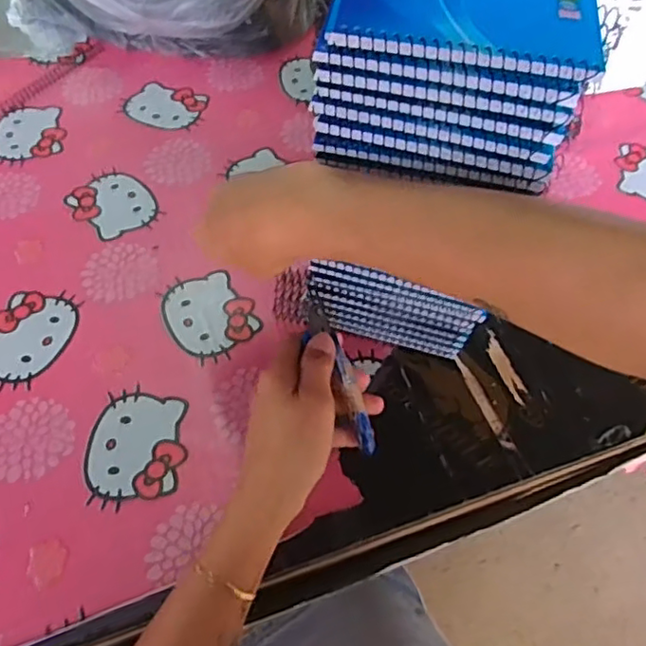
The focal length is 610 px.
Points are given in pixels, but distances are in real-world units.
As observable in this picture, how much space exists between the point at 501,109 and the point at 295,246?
125mm

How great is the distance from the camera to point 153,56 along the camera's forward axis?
69.2cm

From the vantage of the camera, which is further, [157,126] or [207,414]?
[157,126]

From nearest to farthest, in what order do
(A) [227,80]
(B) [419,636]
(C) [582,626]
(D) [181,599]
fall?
(D) [181,599], (B) [419,636], (A) [227,80], (C) [582,626]

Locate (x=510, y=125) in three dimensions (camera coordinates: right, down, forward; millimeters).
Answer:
(95, -101, 305)

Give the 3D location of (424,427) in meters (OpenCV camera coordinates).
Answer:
(0.079, 0.081, 0.493)

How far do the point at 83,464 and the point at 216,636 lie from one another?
168 mm

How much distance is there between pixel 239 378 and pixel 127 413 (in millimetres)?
91

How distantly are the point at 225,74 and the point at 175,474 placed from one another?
1.515 feet

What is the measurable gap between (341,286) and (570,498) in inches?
44.63

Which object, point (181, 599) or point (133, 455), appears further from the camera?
point (133, 455)

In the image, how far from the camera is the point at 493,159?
0.32m

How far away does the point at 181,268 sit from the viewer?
54.5cm

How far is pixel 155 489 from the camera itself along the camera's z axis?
1.480ft

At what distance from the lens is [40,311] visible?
51.4 centimetres

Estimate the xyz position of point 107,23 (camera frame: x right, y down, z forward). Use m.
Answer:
(-0.250, -0.347, 0.663)

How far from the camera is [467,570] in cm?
129.7

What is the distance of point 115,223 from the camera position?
0.57 metres

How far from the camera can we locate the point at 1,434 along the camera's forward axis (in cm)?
46.0

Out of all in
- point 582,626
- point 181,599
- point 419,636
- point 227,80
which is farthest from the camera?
point 582,626

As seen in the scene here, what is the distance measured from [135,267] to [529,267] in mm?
375

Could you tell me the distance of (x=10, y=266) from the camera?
535 millimetres

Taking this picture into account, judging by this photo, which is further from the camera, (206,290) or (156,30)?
(156,30)
